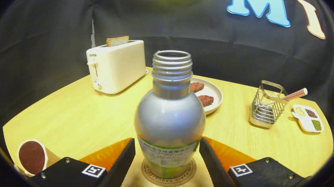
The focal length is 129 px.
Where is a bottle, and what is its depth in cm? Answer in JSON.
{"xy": [169, 116], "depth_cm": 9.0}
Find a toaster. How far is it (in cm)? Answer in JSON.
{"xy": [117, 66], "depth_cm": 39.4}
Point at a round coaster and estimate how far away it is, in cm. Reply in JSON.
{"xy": [169, 181], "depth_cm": 14.2}
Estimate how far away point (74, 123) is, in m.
0.271
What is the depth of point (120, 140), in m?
0.224
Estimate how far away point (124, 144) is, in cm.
12.3
